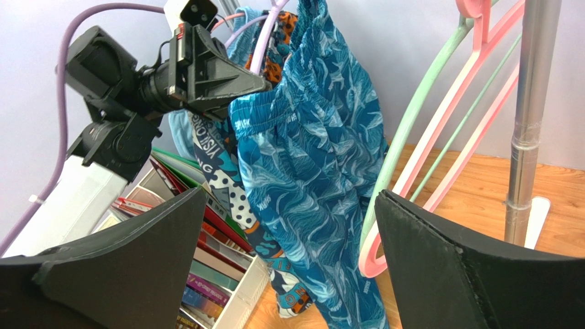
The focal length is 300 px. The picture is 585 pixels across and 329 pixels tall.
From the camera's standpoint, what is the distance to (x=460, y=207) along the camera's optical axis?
25.19 inches

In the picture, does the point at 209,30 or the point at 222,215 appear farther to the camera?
the point at 222,215

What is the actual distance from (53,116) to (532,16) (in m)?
0.69

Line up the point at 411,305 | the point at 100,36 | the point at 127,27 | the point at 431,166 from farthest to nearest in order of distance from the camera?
the point at 431,166
the point at 127,27
the point at 100,36
the point at 411,305

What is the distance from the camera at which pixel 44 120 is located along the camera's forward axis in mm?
527

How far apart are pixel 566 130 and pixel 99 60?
77.3 centimetres

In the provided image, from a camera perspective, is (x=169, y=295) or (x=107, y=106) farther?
(x=107, y=106)

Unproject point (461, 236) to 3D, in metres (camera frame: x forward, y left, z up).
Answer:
(0.086, -0.051, -0.022)

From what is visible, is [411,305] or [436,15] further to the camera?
[436,15]

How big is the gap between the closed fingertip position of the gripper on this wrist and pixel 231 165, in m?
0.34

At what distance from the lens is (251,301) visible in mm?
652

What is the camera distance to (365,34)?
631 millimetres

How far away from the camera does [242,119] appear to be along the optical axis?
315 millimetres

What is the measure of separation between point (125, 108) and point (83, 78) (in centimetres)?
4.9

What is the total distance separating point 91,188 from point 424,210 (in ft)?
1.13

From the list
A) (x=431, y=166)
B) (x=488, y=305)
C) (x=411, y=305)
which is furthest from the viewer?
(x=431, y=166)

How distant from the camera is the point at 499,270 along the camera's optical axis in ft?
0.20

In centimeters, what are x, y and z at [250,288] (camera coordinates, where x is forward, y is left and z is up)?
(64.2, 8.4, -27.3)

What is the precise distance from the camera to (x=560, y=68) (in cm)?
48.3

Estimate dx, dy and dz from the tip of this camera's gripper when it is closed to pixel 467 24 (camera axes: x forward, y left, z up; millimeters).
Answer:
(98, -153, 135)

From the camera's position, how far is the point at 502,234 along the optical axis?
573 millimetres

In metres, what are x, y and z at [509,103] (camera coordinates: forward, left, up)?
(0.572, -0.434, 0.117)

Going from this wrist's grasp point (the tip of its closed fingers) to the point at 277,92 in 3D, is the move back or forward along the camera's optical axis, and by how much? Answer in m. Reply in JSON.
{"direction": "forward", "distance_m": 0.174}

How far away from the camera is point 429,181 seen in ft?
2.33

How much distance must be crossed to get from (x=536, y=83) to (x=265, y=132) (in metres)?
0.25

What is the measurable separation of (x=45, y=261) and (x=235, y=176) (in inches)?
16.56

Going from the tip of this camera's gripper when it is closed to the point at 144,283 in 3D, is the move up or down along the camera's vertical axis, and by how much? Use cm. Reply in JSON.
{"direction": "down", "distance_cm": 2.0}
